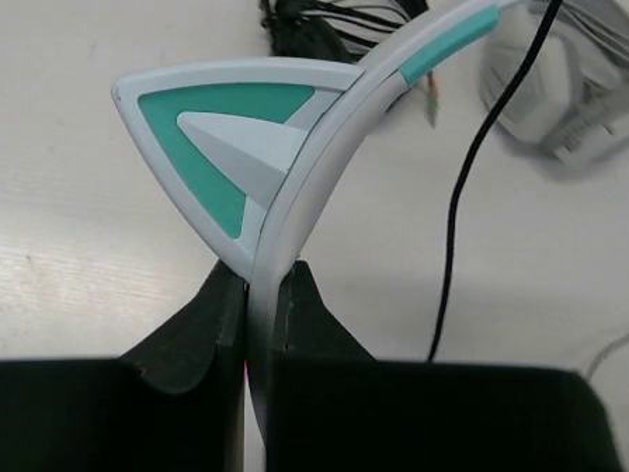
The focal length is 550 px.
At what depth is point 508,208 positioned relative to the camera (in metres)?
0.567

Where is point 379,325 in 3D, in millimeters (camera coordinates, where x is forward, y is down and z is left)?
(512, 81, -59)

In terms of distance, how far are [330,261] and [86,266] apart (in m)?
0.214

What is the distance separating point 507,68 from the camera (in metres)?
0.527

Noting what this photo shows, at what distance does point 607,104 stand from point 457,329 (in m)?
0.246

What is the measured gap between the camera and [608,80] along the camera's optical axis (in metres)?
0.536

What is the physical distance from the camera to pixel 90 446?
3.6cm

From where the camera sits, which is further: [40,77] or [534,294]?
[534,294]

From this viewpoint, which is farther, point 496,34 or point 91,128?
point 496,34

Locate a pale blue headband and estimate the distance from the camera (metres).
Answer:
[444, 34], 0.108 metres

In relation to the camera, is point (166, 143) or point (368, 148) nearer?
point (166, 143)

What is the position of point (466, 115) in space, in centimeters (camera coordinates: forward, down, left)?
(57.6, -12.5, -15.8)

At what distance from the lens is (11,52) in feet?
1.561

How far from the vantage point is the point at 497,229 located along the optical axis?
1.834 ft

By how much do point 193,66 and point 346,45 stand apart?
17.20 inches

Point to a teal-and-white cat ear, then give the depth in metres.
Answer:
(219, 139), 0.116 metres

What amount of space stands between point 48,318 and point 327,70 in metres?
0.412

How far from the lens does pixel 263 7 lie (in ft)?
1.684

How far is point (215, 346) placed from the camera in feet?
0.287
